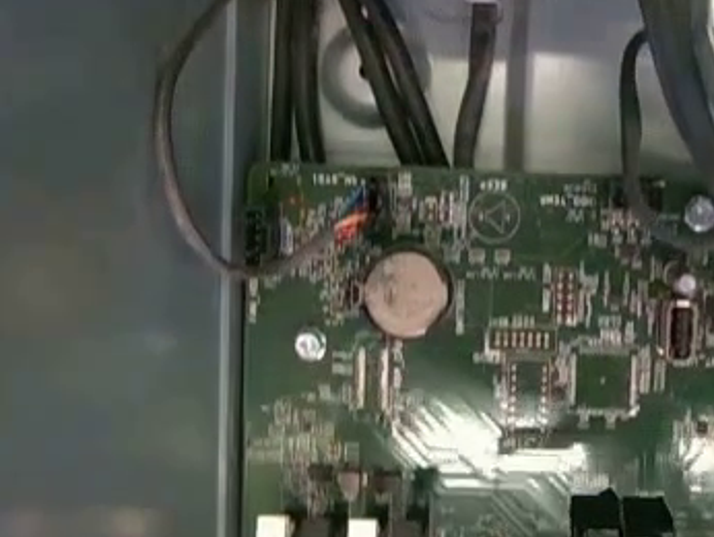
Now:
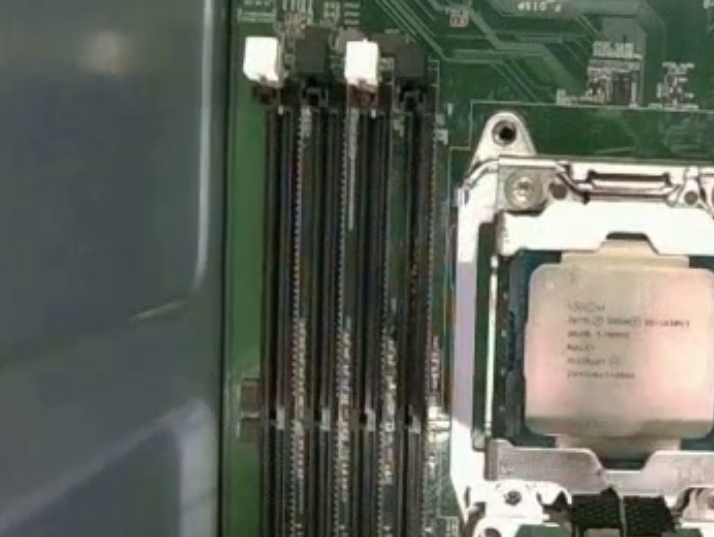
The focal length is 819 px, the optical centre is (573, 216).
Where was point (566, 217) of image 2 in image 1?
out of view
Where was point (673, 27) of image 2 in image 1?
[645, 460]
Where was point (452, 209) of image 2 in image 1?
out of view
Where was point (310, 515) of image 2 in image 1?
out of view
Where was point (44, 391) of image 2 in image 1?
out of view
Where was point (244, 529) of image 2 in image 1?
out of view
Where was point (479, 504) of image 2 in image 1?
out of view
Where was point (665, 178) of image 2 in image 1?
out of view
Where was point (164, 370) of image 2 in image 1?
out of view
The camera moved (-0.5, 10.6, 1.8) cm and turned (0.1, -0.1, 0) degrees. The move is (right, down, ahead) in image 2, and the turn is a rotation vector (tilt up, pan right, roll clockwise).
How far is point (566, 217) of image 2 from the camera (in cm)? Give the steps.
In image 1: out of view, so can't triangulate
Depth by eye ≈ 18.4 cm
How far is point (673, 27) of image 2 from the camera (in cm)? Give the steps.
In image 1: (645, 460)
Lens distortion: small
Corrected for the turn = (645, 460) rotated by (-0.1, 0.1, 0) degrees = (646, 462)
Shift in y = 462 - 27 = 435 px
Pixels from centre = 462 - 216 = 246 px
Depth = (focal length · move down - pixels from centre · move ahead) / shift = (819 · 10.6 - 246 · 1.8) / 435 = (8681.4 - 442.8) / 435 = 8238.6 / 435 = 18.9 cm
